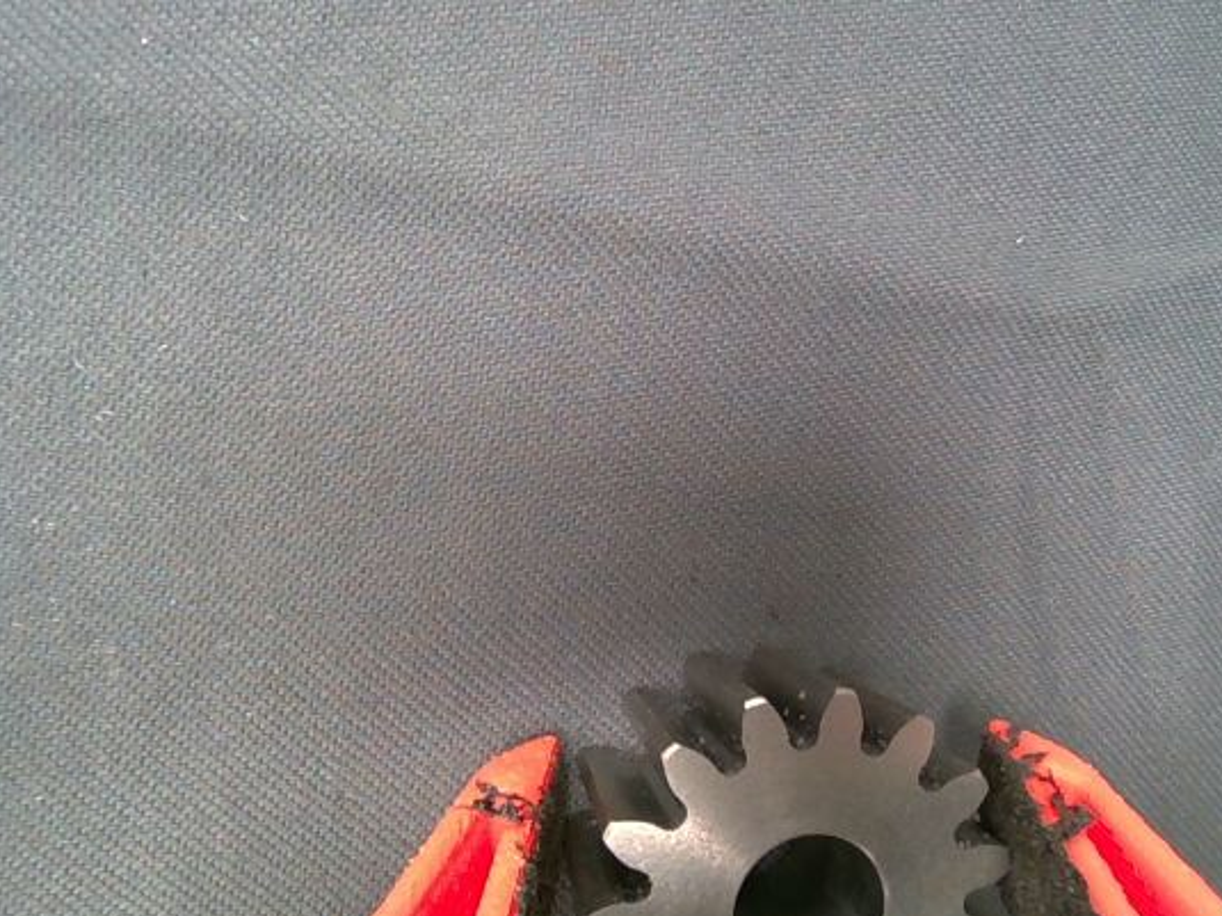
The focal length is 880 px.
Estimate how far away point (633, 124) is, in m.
0.098
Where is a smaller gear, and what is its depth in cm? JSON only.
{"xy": [796, 905], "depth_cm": 8.8}
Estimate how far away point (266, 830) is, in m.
0.092
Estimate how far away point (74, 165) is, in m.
0.085
